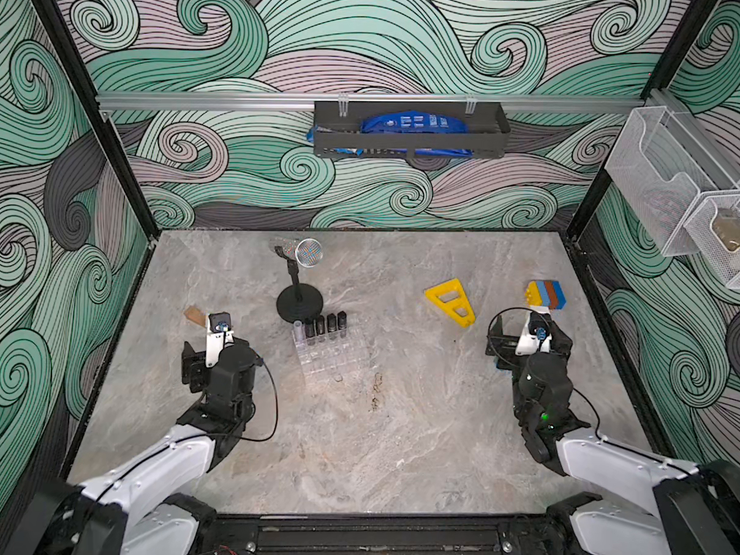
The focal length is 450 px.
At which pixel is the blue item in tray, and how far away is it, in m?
(402, 122), 0.945 m
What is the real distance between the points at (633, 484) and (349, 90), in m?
0.850
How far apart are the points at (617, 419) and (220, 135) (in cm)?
106.2
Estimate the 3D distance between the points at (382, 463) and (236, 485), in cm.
27.3
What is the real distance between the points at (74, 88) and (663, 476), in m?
1.174
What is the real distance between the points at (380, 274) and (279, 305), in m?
0.269
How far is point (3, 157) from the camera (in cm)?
73.9
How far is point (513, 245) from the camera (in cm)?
121.2
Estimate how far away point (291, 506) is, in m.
0.792
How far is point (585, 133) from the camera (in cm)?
105.4
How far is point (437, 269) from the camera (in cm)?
115.4
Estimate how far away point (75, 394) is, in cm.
93.2
